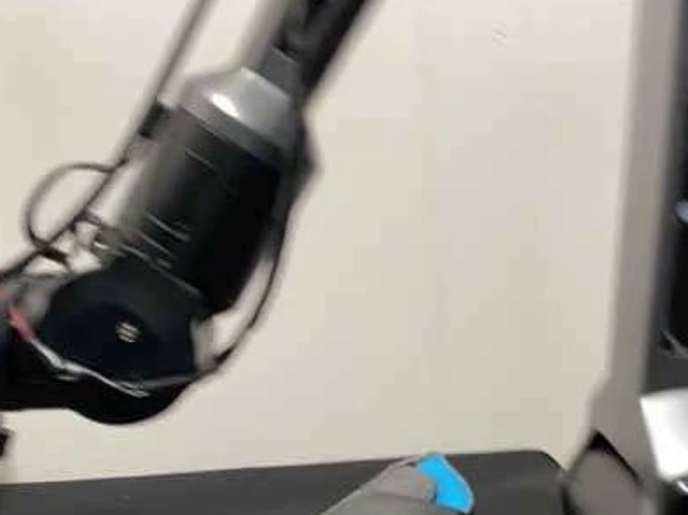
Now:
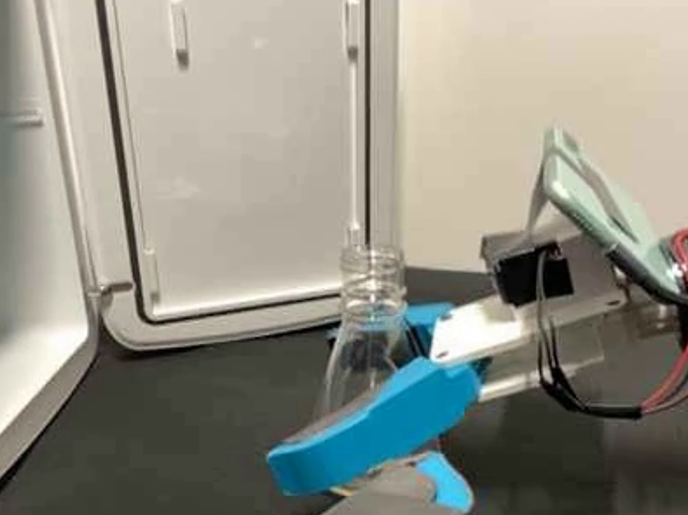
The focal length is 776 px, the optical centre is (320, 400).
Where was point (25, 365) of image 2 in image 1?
out of view
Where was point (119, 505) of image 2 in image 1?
out of view
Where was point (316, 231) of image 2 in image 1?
out of view
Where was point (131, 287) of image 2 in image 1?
out of view
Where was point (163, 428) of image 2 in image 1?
out of view
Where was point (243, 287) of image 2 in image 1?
out of view
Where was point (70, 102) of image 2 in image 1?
out of view
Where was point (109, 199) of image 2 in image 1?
out of view
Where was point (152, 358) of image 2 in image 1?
out of view
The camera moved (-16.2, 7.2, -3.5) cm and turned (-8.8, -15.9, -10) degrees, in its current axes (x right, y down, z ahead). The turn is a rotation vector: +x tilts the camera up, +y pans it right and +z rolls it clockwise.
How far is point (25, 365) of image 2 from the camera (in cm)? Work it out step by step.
Same point in image 1: out of view, so can't triangulate
Depth ≈ 51.6 cm
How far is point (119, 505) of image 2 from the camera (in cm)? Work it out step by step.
Same point in image 1: out of view, so can't triangulate
Depth ≈ 41.8 cm
